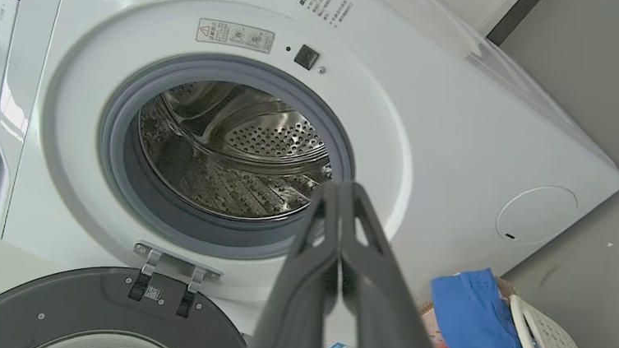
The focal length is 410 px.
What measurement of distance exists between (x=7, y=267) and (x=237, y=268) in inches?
40.29

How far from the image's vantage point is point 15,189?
58.4 centimetres

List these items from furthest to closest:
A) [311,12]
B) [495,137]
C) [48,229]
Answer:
[48,229] > [495,137] > [311,12]

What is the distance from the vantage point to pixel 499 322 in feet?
1.45

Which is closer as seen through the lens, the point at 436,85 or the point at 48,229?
the point at 436,85

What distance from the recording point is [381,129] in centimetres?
50.3

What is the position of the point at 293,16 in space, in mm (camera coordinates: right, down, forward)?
(-17, -159, 409)

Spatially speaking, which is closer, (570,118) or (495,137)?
(495,137)

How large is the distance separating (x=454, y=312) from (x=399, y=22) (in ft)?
1.14

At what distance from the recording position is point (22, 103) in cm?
50.2

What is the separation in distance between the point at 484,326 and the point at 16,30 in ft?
2.01

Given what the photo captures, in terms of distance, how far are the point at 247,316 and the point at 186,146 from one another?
39.1cm

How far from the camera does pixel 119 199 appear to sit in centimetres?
60.7

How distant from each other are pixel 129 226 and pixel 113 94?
0.743ft

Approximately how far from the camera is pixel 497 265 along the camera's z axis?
619 millimetres

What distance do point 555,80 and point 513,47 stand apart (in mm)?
211

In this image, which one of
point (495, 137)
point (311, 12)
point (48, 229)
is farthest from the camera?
point (48, 229)

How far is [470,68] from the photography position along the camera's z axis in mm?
432

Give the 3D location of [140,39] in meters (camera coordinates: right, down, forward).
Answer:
(-0.184, -0.147, 0.453)

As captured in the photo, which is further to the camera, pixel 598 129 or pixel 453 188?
pixel 598 129

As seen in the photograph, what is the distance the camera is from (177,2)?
16.40 inches

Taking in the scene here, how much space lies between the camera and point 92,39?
45.3 cm

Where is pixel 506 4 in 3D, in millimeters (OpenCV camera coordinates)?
(471, -407, 939)
